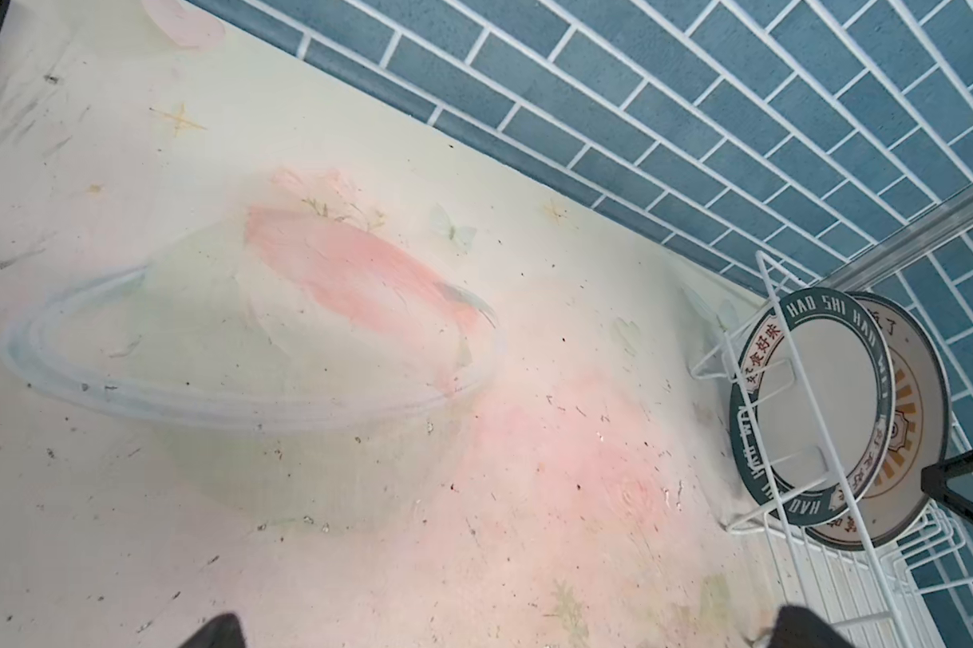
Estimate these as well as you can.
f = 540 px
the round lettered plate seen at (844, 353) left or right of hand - Right
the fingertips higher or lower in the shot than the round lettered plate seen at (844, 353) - Lower
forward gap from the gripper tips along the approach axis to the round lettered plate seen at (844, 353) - 30 centimeters
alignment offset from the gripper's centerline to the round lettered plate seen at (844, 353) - Right: 26 centimeters, down: 12 centimeters
